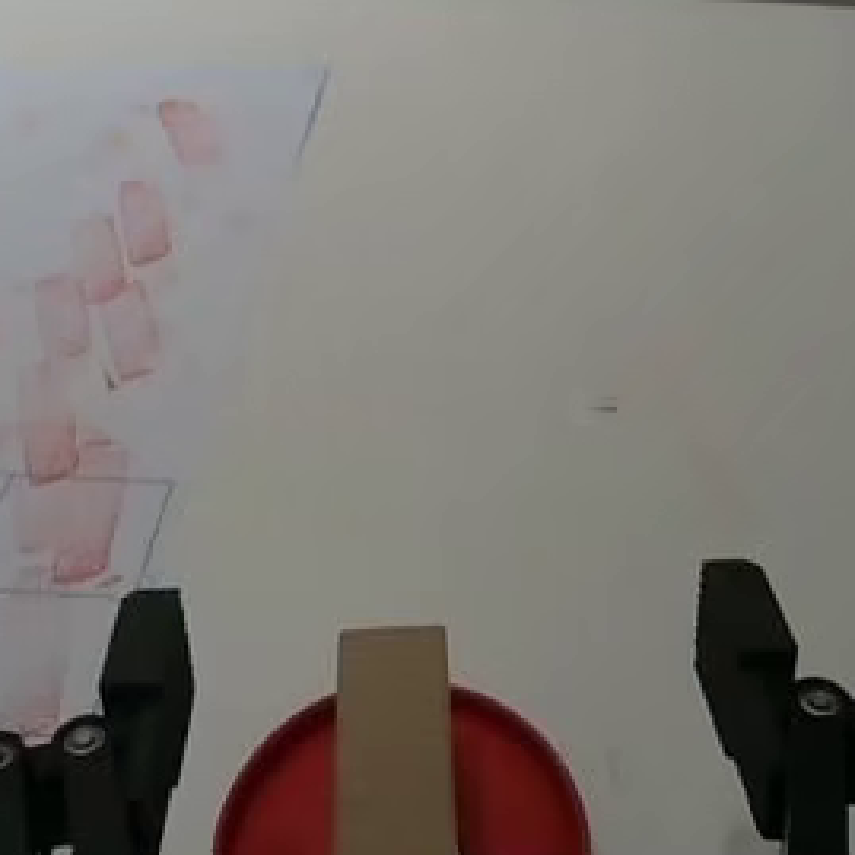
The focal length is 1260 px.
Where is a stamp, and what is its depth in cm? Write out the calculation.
Location: (392, 754)
Endpoints: (335, 754), (452, 754)
Apparent span = 452 - 335 = 117 px
Physical span ≈ 1.9 cm
Distance = focal length * physical span / apparent span = 1260 * 1.9 / 117 = 20.5 cm
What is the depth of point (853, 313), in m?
0.333
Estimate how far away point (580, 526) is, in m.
0.285
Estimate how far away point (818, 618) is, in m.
0.264
